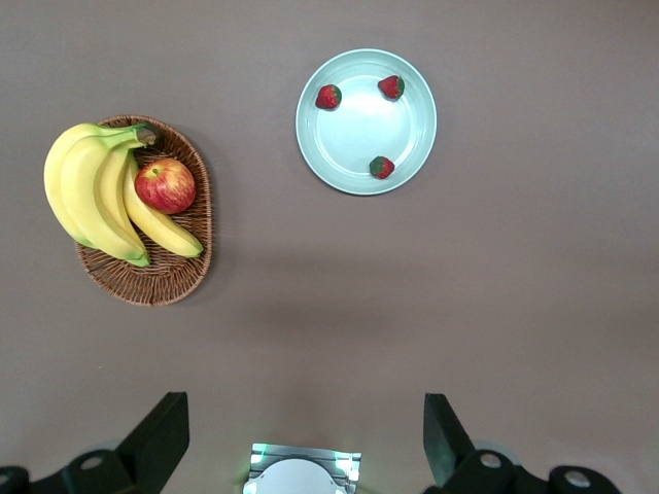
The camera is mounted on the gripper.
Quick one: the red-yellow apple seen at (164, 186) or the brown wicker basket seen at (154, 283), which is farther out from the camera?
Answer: The brown wicker basket
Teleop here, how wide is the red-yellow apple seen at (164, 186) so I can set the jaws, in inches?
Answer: 3.1 in
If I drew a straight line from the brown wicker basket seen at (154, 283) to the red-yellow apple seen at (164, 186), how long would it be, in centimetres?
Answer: 17.2 cm
